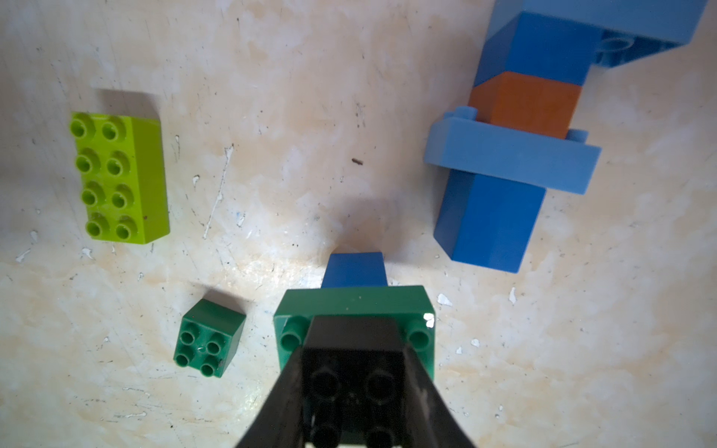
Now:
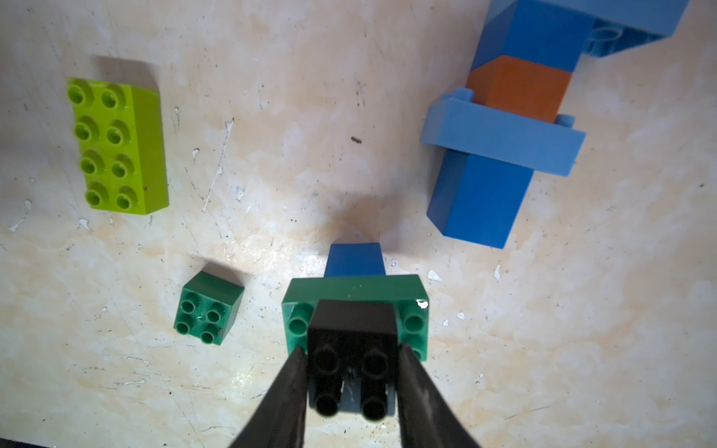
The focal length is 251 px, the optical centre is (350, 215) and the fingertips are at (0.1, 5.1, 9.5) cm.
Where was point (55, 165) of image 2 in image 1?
[60, 196]
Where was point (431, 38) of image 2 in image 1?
[431, 56]
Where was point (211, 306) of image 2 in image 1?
[211, 337]
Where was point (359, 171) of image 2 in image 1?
[360, 193]
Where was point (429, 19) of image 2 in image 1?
[428, 39]
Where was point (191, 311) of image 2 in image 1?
[191, 342]
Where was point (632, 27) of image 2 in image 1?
[644, 36]
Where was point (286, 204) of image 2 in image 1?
[287, 228]
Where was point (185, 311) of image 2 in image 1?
[185, 342]
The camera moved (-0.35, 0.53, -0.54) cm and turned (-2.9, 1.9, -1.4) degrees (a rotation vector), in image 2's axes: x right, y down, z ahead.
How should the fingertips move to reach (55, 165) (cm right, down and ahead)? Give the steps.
Match in image 1: (60, 196)
Lens distortion: small
With the camera's turn undone = (60, 196) rotated by (2.9, -1.9, 1.4) degrees = (39, 175)
Parallax in x = 39 - 55 = -16 px
Pixels from centre = 39 - 350 = -311 px
Depth = (focal length × move right - pixels from centre × move ahead) / parallax = (251 × (-0.35) - (-311) × (-0.54)) / (-16) = (-87.85 - 167.94) / (-16) = -255.79 / (-16) = 16.0 cm
Right of the camera ≈ -18.9 cm
Down from the camera ≈ -2.9 cm
From the fingertips = (right, down, depth) - fingertips = (-18.9, -2.9, 16.0) - (0.1, 5.1, 9.5) = (-19.0, -8.0, 6.5) cm
Would the fingertips close on that exact spot? no
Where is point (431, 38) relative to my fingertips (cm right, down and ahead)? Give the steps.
Match in image 1: (431, 56)
Lens distortion: small
With the camera's turn undone = (431, 56) rotated by (2.9, -1.9, 1.4) degrees = (429, 41)
Parallax in y = 41 - 38 = 3 px, too small to triangulate
Depth ≈ 13.1 cm
Right of the camera ≈ 4.3 cm
Down from the camera ≈ -8.6 cm
From the fingertips = (right, down, depth) - fingertips = (4.3, -8.6, 13.1) - (0.1, 5.1, 9.5) = (4.2, -13.7, 3.6) cm
Would the fingertips close on that exact spot? no
